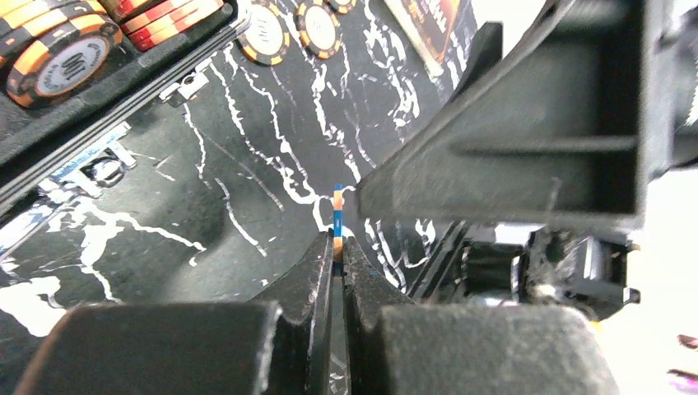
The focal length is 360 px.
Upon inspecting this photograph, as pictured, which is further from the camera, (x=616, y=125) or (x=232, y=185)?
(x=232, y=185)

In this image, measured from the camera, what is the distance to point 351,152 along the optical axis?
10.64 inches

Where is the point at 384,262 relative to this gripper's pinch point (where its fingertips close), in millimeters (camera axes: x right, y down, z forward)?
(38, 34, 150)

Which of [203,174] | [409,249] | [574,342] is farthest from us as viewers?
[409,249]

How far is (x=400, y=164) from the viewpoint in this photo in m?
0.114

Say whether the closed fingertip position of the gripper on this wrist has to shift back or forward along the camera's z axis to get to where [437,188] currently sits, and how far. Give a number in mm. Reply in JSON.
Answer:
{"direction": "back", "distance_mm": 35}

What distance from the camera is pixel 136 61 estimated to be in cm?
11.8

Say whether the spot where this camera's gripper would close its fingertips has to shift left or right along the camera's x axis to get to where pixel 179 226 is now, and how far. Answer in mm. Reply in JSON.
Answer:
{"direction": "left", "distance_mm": 77}

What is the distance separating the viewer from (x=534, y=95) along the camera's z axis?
111 mm

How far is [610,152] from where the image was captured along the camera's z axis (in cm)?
10.4

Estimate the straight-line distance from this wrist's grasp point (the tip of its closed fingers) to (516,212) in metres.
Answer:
0.070

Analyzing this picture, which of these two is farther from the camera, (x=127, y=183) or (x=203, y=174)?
(x=203, y=174)

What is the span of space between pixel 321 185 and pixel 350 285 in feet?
0.522

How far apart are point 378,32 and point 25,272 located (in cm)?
28.1

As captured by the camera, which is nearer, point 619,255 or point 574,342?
point 574,342

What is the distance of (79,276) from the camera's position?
5.59 inches

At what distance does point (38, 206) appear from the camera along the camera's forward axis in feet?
0.398

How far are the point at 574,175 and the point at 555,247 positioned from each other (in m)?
0.252

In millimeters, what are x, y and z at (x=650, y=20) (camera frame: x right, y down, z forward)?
(83, -49, 95)

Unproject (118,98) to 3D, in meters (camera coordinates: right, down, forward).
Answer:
(-0.077, -0.035, 0.121)

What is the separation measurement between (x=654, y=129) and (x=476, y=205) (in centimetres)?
5.3

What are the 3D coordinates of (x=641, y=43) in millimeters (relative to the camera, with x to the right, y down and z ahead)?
(82, -43, 96)

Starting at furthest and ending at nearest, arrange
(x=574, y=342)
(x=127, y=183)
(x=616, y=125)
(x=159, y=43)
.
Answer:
(x=127, y=183) > (x=159, y=43) > (x=616, y=125) > (x=574, y=342)

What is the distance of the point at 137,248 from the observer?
158 mm

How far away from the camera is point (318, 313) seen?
7.1 cm

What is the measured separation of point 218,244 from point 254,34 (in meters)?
0.121

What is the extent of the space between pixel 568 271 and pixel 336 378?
0.218 meters
